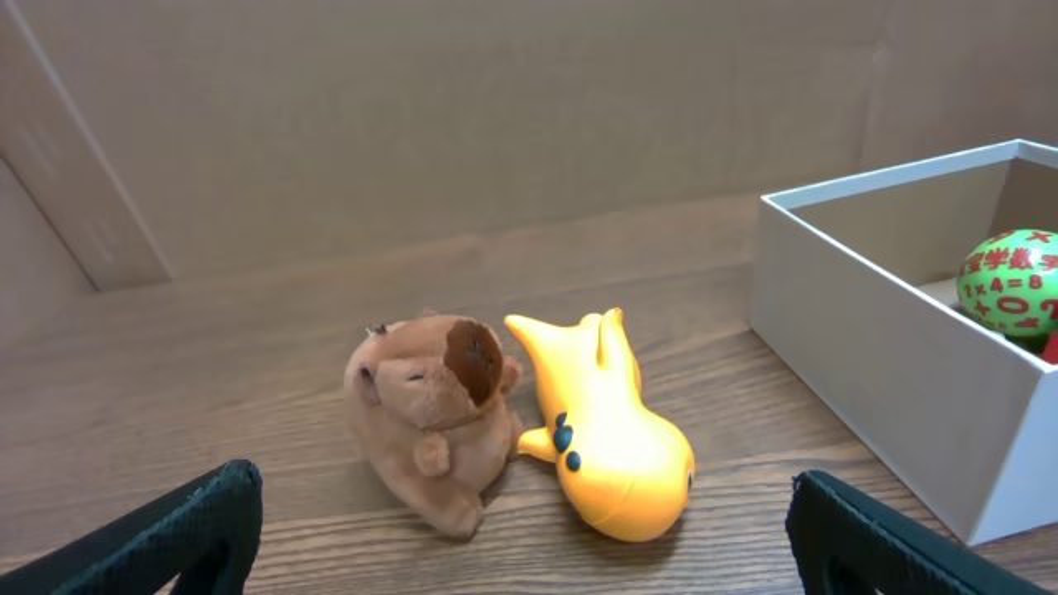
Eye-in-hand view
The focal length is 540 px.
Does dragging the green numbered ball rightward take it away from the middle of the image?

Yes.

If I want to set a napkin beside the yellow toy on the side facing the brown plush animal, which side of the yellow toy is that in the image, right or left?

Left.

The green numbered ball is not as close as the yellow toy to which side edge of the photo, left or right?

Left.

